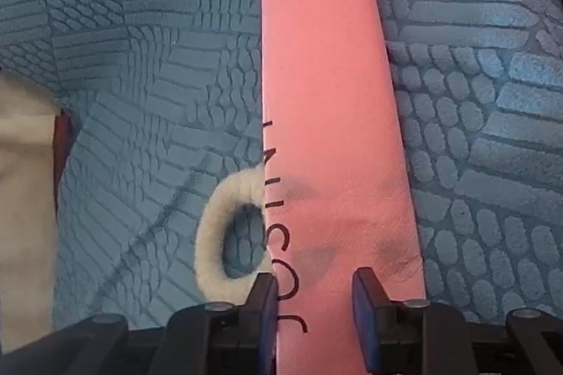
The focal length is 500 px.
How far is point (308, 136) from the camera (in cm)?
16.6
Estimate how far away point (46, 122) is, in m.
0.37
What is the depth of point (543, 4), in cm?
17.5
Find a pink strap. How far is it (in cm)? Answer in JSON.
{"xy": [339, 212], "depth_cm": 15.4}
